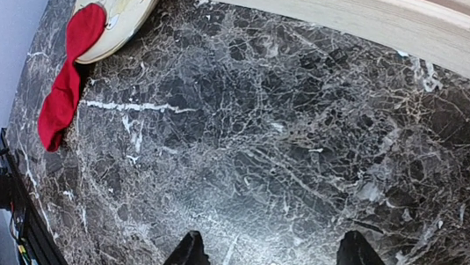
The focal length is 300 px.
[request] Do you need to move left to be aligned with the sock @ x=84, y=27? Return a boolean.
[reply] True
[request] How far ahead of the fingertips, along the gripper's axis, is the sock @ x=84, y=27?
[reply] 26.6 cm.
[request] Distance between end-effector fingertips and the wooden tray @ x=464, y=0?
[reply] 17.1 cm.
